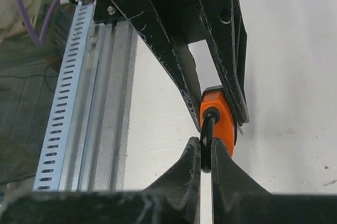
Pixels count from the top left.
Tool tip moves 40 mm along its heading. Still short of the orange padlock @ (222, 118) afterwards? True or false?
false
